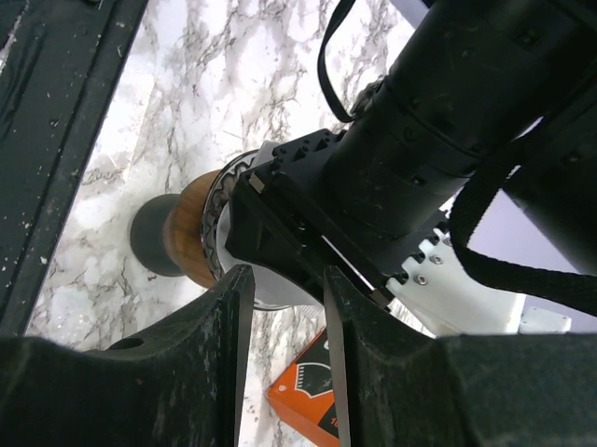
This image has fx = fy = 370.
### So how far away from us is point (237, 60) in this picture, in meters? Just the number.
0.464

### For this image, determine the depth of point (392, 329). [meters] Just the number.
0.081

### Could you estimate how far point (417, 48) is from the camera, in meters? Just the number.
0.129

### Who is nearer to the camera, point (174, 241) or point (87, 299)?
point (174, 241)

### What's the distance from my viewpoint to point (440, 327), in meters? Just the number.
0.165

